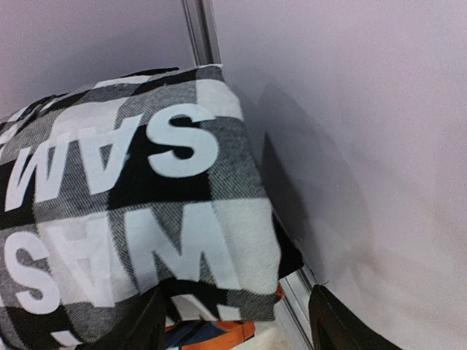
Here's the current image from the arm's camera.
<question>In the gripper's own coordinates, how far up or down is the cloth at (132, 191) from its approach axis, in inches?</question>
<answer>1.9 up</answer>
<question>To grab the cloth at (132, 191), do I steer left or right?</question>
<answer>left</answer>
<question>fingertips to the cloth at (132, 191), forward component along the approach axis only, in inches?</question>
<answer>0.4</answer>
